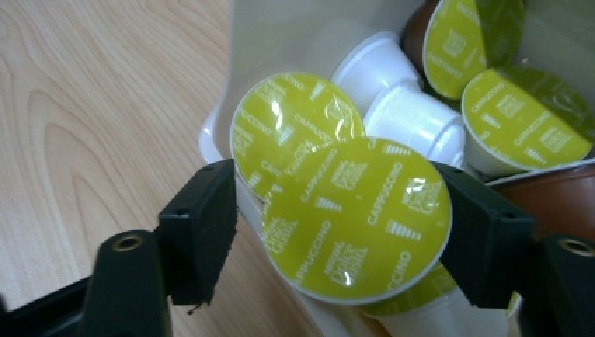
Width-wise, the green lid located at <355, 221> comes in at 51mm.
